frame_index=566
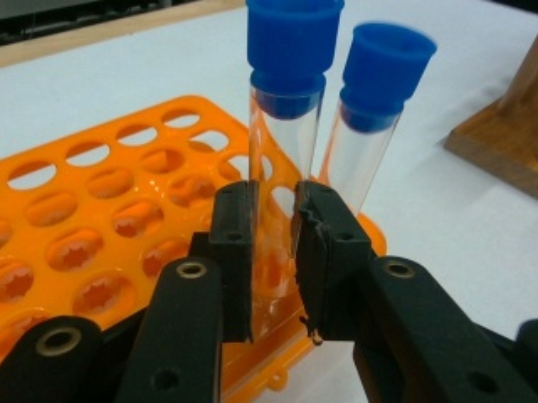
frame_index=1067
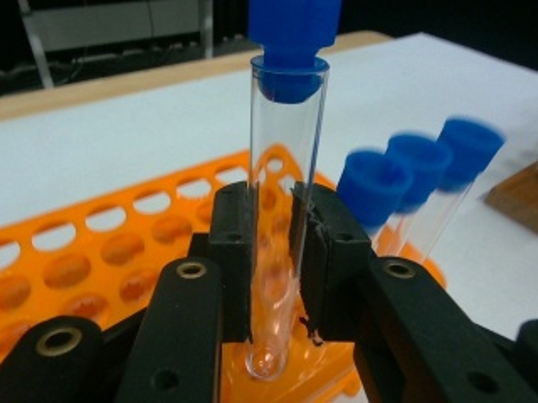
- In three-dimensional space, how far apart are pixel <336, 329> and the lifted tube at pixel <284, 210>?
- 32 millimeters
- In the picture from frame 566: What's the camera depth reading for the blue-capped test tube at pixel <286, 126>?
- 68 millimeters
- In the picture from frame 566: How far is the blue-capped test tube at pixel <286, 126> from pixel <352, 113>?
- 18 millimeters
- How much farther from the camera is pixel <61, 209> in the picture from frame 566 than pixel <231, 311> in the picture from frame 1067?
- 46 millimeters
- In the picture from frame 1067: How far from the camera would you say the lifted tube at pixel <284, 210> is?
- 70 millimeters
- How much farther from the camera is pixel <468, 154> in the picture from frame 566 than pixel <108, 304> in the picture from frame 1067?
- 110 millimeters
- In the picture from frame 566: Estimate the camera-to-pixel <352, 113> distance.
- 78 millimeters
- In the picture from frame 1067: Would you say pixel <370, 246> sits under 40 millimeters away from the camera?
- no
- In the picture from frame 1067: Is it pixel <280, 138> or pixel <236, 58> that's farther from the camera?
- pixel <236, 58>
